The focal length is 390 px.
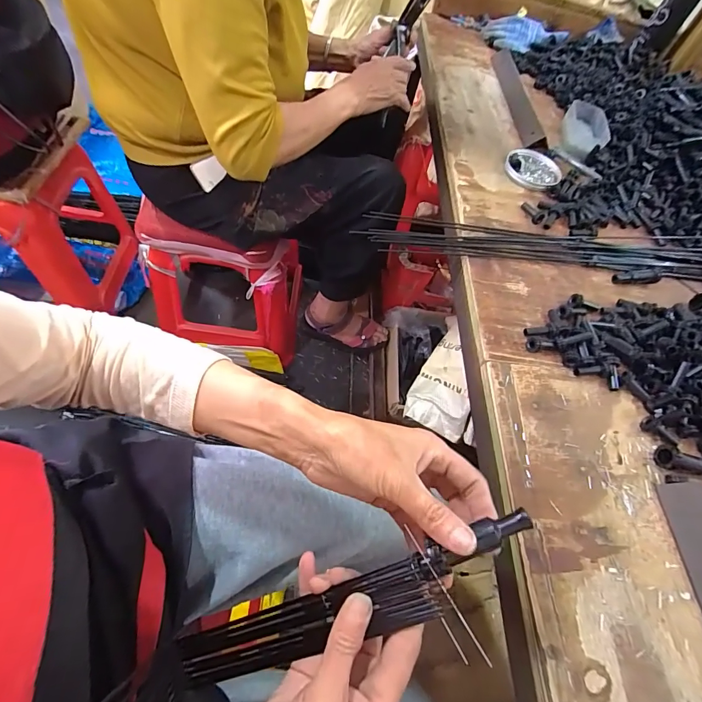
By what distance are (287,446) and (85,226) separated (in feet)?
4.294

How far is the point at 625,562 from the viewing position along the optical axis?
13.71 inches

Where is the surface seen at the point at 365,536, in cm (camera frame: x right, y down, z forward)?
(1.4, 18.5, 38.8)

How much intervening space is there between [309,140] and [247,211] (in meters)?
0.174

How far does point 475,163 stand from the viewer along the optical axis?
61.8 centimetres

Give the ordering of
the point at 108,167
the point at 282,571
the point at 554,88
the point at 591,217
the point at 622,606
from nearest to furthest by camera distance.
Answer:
the point at 622,606 < the point at 282,571 < the point at 591,217 < the point at 554,88 < the point at 108,167

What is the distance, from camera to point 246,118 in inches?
20.37

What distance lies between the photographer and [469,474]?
275 millimetres

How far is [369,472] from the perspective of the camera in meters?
0.253

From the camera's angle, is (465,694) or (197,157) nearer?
(197,157)

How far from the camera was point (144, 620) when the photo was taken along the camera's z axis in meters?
0.325

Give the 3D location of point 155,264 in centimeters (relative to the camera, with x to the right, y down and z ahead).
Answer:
(-44.2, -19.5, 88.2)

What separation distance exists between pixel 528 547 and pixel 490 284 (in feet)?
0.975

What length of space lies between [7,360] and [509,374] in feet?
1.436

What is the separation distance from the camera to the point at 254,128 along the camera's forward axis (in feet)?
1.720

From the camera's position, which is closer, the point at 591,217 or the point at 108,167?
the point at 591,217

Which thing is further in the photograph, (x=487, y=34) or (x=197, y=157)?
(x=487, y=34)

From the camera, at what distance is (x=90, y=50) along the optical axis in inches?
21.97

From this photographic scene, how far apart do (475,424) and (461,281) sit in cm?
19.4

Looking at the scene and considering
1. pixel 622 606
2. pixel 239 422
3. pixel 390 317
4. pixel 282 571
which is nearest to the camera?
pixel 239 422

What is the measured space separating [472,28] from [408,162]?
296 millimetres

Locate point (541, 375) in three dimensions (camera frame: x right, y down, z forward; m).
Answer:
(0.213, 0.027, 0.436)

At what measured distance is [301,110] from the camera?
585 millimetres
